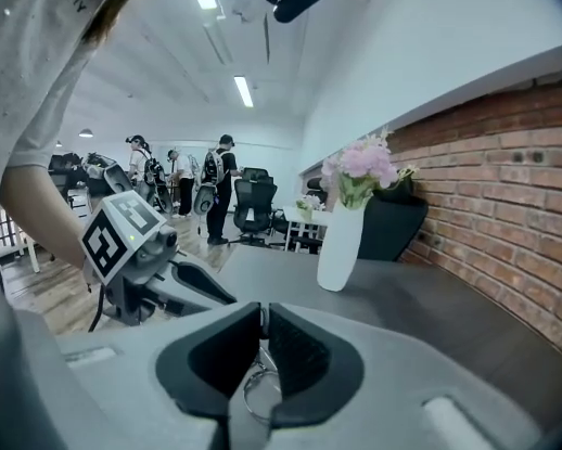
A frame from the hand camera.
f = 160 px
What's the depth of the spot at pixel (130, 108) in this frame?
287.1 cm
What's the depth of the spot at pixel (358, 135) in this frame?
116.7 cm
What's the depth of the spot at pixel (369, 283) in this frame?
38.9 cm
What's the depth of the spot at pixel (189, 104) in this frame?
354.5 cm
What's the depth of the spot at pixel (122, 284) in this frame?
10.3 cm
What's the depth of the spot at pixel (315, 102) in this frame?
290.4 cm
